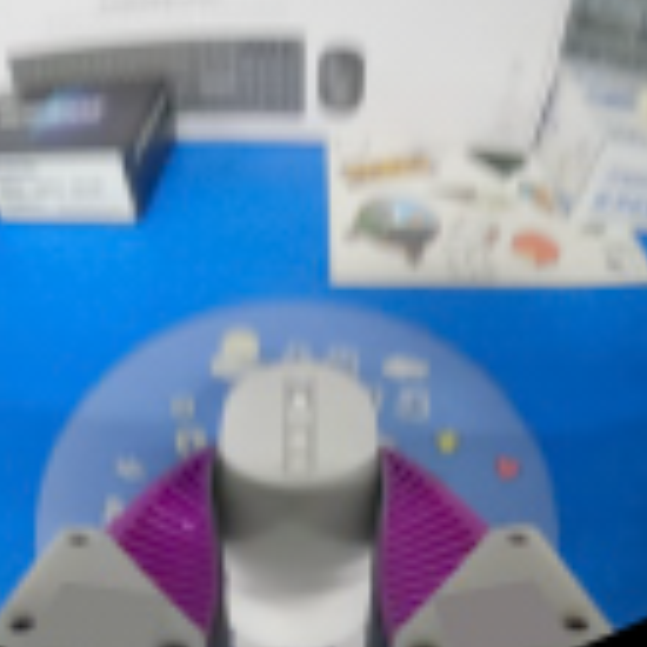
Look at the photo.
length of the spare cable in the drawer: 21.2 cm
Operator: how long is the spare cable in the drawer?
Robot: the spare cable is 21.2 cm long.
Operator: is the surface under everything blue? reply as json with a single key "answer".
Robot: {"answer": "yes"}
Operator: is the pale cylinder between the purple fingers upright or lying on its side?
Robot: it's standing upright.
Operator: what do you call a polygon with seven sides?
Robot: a heptagon
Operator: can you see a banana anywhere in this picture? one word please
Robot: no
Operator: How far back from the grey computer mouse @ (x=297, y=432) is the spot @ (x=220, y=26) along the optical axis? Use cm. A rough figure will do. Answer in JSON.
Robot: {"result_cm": 14}
